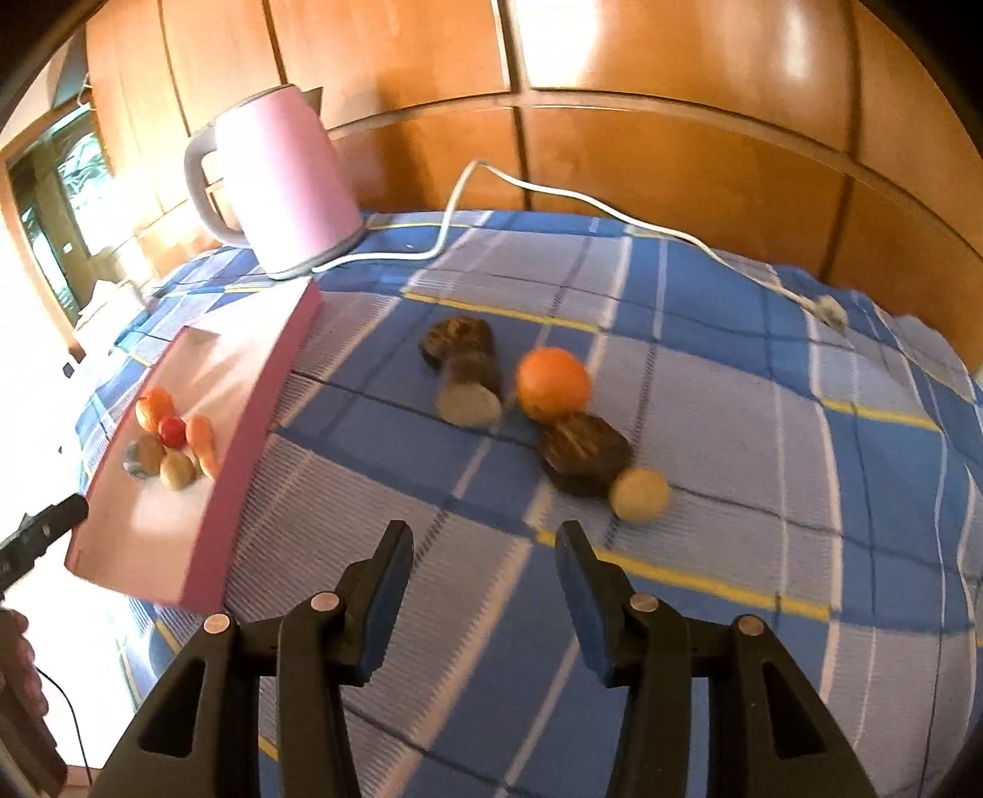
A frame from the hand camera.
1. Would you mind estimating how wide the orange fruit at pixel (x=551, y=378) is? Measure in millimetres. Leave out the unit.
38
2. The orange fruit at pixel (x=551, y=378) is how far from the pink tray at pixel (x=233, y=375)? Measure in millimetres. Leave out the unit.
266
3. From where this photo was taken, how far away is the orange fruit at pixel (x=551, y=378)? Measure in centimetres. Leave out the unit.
18.6
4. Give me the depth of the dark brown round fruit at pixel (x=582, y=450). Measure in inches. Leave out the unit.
6.7
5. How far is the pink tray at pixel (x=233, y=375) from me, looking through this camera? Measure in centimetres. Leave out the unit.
27.5
